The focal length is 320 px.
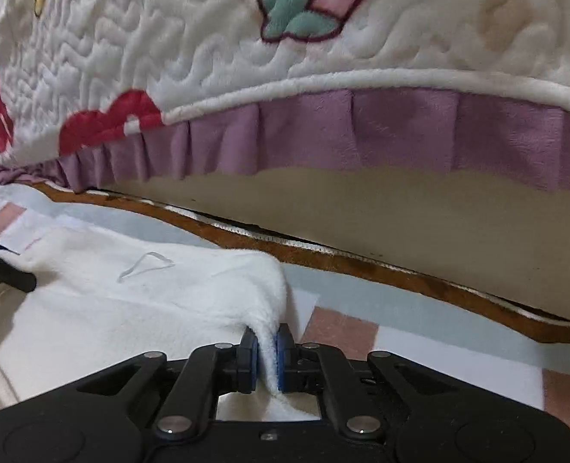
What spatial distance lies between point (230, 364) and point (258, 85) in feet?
0.536

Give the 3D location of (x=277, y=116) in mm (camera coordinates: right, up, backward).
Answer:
(-4, 72, -191)

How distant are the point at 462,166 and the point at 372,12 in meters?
0.096

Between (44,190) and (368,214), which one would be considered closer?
(368,214)

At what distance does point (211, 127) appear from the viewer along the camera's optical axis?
0.217m

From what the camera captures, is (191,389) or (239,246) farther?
(239,246)

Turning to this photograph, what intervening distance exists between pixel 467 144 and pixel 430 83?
38 millimetres

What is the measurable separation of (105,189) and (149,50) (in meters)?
0.182

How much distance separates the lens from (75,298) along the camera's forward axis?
16.1 cm

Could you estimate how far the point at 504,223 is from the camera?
0.561 feet

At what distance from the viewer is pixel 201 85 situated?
0.657 ft

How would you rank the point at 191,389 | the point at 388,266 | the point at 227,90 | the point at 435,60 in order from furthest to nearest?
1. the point at 388,266
2. the point at 227,90
3. the point at 435,60
4. the point at 191,389

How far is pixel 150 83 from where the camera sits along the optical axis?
21.3 centimetres

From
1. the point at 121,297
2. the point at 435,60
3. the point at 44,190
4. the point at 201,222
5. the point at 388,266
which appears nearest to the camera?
the point at 435,60

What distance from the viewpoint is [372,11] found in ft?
0.439

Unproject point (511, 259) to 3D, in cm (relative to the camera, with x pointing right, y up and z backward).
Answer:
(16.2, -1.6, -18.5)

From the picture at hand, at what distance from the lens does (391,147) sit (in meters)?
0.169

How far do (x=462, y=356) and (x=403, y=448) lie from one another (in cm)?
17.2

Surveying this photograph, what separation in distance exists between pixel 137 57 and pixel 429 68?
20.4 cm

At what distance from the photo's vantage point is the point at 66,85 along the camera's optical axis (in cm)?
24.1

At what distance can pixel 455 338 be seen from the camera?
192 millimetres

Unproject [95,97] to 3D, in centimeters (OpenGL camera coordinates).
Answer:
(-17.3, 12.8, -23.9)

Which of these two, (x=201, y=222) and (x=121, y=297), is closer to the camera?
(x=121, y=297)
